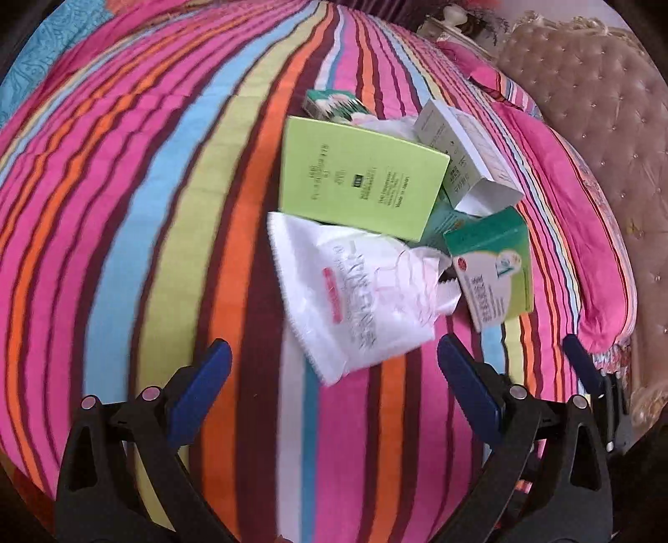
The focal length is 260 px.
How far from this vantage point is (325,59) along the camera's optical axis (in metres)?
0.283

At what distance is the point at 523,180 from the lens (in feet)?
1.196

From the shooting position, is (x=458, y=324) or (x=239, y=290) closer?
(x=239, y=290)

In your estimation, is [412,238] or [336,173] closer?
[336,173]

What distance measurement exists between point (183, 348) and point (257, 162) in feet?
0.446

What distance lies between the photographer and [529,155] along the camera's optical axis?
0.454 metres

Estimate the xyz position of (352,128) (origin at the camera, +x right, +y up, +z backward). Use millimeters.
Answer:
(9, 71, -114)

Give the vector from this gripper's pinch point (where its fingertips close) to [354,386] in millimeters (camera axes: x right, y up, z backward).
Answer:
(12, -30, -5)

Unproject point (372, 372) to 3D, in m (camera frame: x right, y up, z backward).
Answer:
(0.023, -0.060, -0.142)

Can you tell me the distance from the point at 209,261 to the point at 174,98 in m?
0.188

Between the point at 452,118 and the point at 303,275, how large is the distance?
139 millimetres

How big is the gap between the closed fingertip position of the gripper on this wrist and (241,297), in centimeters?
5.5

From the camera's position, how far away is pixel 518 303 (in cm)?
14.8

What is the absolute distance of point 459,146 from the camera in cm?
12.1

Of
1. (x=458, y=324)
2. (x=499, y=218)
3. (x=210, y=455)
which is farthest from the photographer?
(x=458, y=324)

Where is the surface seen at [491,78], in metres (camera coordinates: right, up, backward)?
(0.548, 0.671, -0.576)

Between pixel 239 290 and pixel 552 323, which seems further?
pixel 552 323

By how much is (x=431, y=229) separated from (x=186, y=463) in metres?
0.195

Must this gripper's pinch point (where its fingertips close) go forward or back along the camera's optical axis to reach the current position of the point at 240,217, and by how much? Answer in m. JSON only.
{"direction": "forward", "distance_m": 0.022}

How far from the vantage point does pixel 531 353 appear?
0.198 metres

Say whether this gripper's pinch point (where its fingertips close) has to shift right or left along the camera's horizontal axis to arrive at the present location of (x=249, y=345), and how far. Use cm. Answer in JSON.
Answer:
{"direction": "left", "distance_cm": 4.4}

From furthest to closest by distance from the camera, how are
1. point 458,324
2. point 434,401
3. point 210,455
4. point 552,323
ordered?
point 552,323 → point 458,324 → point 434,401 → point 210,455

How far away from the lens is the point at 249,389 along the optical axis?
0.384 ft

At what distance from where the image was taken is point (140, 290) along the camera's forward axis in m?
0.114

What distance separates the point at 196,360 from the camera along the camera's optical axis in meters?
0.113

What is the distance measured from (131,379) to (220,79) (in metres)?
0.285

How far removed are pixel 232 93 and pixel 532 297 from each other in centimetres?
31.7
